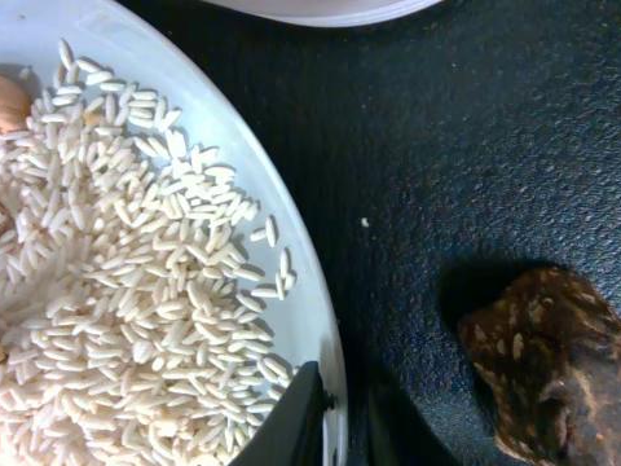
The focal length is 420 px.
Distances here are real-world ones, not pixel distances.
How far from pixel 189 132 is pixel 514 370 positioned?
88mm

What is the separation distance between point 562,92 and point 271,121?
0.209 feet

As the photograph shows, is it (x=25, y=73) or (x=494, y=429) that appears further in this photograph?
(x=25, y=73)

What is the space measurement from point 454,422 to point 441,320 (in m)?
0.025

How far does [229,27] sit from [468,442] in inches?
4.42

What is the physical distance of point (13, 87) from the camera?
113mm

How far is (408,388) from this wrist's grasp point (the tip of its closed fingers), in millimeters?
16

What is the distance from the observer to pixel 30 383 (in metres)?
0.104

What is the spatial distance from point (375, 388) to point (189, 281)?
0.165 ft

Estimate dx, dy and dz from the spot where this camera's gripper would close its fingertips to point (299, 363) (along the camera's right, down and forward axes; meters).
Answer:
(-0.010, -0.003, 0.006)

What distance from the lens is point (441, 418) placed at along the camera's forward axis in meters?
0.096

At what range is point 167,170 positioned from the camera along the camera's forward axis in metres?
0.104

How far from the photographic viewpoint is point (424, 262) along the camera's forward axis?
9.3cm

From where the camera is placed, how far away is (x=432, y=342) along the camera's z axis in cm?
9.5

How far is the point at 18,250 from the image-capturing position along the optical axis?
0.108m

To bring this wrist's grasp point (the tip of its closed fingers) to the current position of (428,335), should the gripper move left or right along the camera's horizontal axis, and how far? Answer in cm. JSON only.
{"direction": "right", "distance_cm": 1.9}

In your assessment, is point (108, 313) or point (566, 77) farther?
point (108, 313)

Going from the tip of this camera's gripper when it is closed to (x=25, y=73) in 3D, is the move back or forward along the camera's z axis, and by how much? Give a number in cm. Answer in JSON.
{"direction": "forward", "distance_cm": 1.8}

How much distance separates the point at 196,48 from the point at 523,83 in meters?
0.075

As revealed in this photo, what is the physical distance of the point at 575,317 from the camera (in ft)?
0.238

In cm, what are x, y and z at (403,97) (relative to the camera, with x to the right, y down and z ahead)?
(2.1, -3.0, 9.1)

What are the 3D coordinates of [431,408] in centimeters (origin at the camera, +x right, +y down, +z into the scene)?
(2.9, 4.1, 9.6)

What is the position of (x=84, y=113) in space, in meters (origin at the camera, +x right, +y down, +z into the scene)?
(-0.055, -0.030, 0.109)

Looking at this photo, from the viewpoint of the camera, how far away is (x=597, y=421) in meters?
0.068
